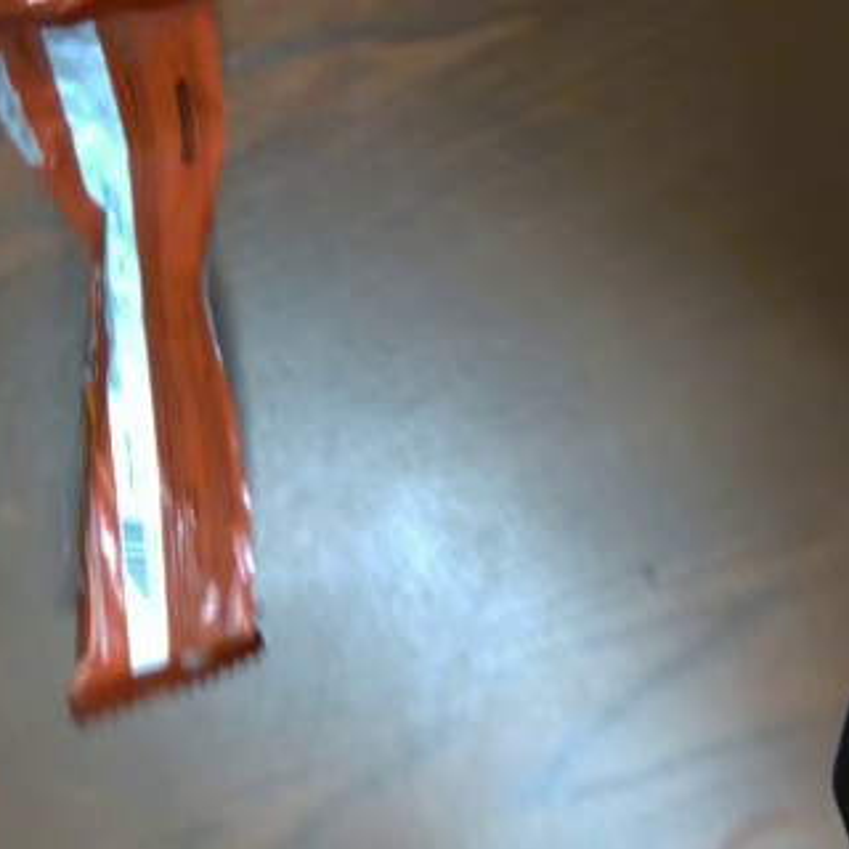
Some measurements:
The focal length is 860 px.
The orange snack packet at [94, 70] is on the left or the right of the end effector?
left
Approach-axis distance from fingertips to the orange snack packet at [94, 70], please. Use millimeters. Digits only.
129
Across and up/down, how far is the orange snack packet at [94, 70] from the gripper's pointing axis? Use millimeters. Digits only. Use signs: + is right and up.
-63, 74
